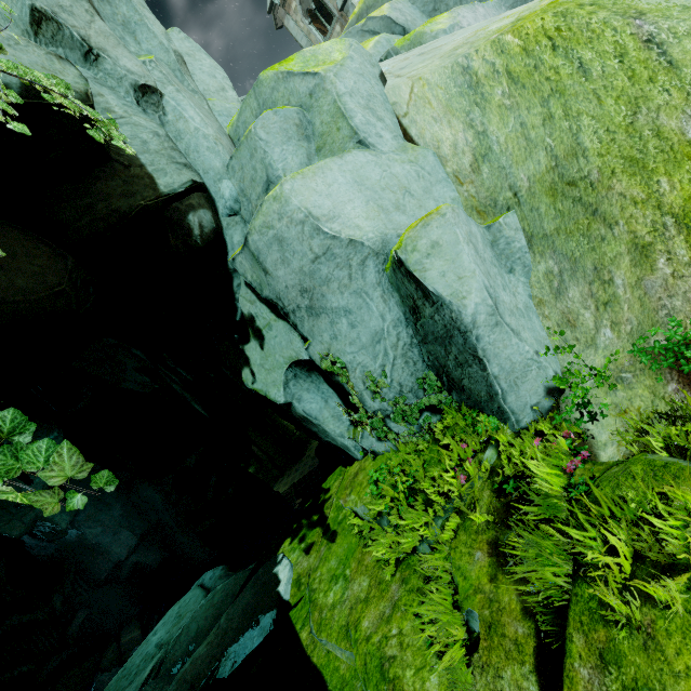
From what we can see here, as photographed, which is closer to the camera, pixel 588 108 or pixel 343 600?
pixel 588 108

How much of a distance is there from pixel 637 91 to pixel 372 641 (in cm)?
691

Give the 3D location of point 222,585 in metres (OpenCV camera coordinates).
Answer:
(-3.71, 7.22, 10.41)

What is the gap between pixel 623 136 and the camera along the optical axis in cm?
380

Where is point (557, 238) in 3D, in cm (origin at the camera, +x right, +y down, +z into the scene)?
(269, -136, 438)

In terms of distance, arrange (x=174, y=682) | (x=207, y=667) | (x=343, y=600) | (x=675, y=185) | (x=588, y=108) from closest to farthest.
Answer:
(x=675, y=185) < (x=588, y=108) < (x=343, y=600) < (x=207, y=667) < (x=174, y=682)

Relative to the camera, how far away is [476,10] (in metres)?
13.8

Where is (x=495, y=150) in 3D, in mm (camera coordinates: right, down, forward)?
(2045, -2647, 4702)

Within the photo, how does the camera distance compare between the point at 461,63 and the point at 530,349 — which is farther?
the point at 461,63

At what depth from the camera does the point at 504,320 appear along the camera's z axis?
4.10 metres

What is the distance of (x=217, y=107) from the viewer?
684cm

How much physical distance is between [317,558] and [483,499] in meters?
4.28

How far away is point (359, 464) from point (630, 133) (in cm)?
612

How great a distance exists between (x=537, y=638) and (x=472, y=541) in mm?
1123

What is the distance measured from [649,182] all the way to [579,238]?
31.1 inches

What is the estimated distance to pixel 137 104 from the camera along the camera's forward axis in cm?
494

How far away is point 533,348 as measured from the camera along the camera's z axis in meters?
4.30

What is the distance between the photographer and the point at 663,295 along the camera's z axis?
11.8 feet

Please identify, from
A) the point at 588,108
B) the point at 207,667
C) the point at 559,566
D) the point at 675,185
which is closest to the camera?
the point at 559,566

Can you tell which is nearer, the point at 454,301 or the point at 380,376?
the point at 454,301

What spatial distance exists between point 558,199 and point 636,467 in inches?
126

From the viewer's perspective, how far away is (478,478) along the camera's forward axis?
445 cm

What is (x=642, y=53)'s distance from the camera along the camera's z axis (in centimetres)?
369
